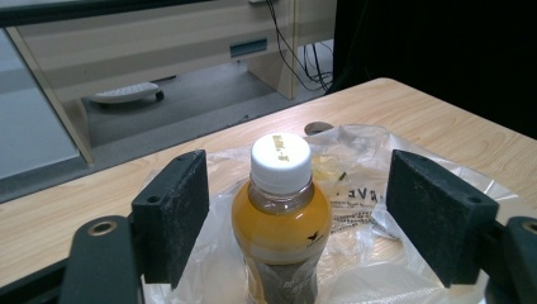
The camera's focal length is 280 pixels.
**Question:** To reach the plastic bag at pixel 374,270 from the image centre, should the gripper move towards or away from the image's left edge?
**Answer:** away from

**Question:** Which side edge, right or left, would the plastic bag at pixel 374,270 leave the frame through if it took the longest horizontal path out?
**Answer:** left

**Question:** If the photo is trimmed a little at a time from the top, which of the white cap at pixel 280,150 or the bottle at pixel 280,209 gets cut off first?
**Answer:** the white cap

